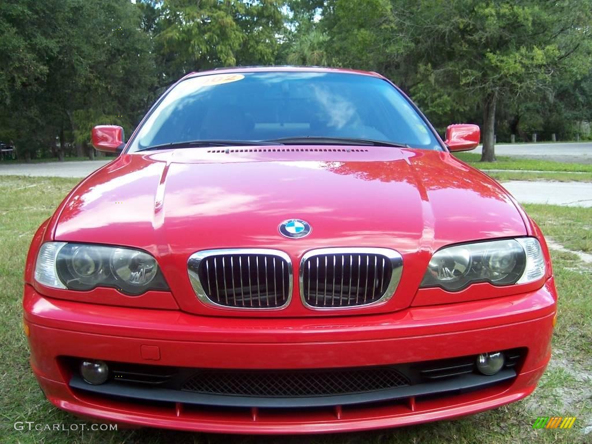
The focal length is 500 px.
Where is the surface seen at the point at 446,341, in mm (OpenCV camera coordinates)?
(481, 381, 1607)

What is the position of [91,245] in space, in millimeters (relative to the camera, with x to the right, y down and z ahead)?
(-693, 81, 1707)

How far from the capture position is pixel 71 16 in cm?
1941

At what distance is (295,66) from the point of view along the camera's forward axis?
136 inches

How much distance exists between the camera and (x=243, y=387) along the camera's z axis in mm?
1643

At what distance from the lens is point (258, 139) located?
2670mm

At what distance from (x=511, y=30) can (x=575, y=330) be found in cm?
1588

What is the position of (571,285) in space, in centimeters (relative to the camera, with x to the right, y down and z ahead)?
(197, 46, 360)

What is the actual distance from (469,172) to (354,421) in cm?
128

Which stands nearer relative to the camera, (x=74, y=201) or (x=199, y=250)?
(x=199, y=250)

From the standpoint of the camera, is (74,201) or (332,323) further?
(74,201)

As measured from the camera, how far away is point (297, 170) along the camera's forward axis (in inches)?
82.6

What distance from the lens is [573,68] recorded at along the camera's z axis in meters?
16.2

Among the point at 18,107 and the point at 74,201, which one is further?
the point at 18,107

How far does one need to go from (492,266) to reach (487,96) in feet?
59.5

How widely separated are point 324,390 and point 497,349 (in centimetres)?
59

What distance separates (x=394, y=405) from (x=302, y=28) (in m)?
40.1

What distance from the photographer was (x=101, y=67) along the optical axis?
82.1ft

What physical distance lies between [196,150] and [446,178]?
1180 mm

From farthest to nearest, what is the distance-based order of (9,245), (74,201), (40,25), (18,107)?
(18,107) → (40,25) → (9,245) → (74,201)

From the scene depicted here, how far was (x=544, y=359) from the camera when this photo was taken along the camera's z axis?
5.92 feet

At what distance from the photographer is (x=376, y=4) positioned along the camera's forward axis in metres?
17.7

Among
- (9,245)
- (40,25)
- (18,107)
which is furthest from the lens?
(18,107)
